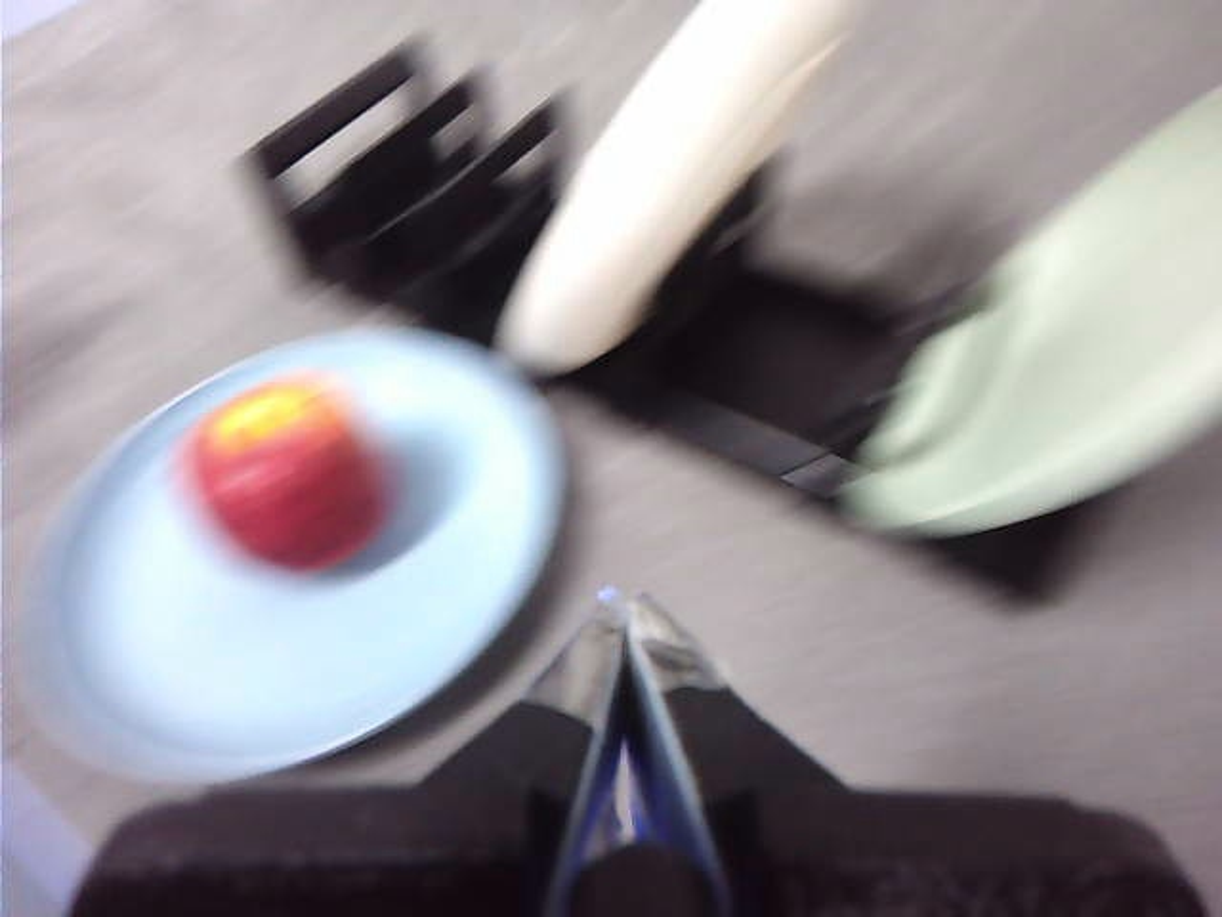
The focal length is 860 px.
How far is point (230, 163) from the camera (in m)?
0.546
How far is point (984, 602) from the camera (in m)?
0.325
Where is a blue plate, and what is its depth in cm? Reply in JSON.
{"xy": [184, 660], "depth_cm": 32.8}
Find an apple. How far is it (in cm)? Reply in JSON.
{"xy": [287, 472], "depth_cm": 30.2}
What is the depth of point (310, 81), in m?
0.601
